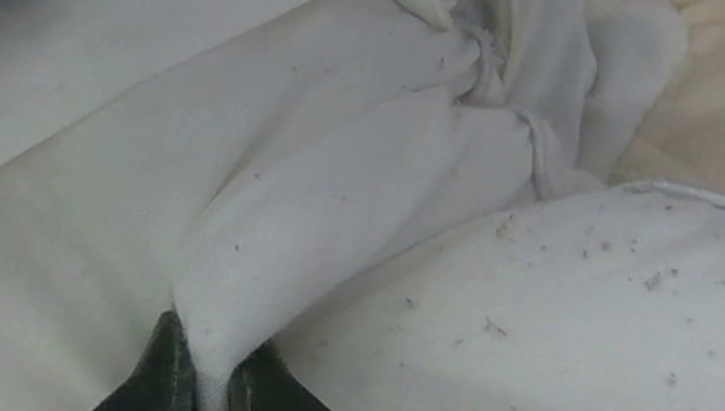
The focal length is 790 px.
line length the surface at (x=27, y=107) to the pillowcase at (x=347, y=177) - 2.3 inches
